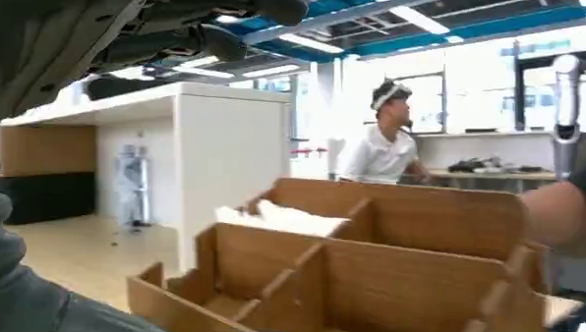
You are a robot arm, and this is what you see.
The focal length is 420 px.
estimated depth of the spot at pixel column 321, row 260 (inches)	9.3
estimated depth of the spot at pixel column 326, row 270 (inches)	9.4
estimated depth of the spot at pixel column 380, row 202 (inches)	10.5
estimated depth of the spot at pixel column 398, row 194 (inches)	10.2
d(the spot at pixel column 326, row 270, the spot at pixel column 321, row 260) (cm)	0.8
